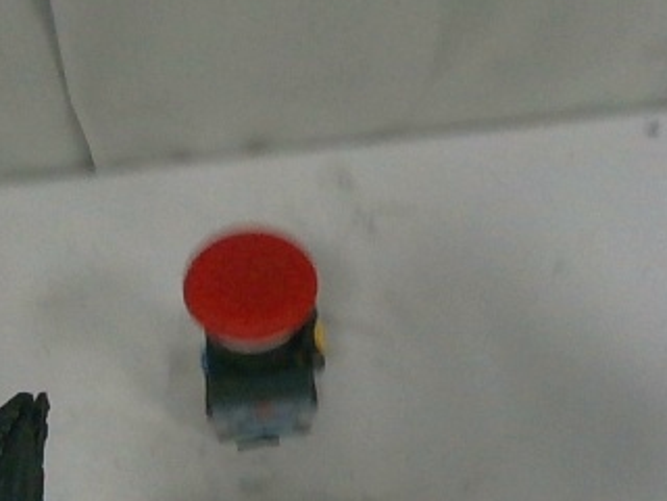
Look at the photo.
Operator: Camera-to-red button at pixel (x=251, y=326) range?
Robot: The camera is 9.0 inches from the red button at pixel (x=251, y=326).
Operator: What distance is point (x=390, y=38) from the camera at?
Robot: Somewhere near 12.0 inches.
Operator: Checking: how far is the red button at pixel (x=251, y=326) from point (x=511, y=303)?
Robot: Estimated: 5.2 inches.
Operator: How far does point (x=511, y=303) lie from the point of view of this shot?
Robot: 12.8 inches or so.
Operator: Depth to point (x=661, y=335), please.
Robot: About 12.5 inches from the camera.
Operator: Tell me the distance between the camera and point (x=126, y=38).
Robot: It's roughly 10.9 inches from the lens.
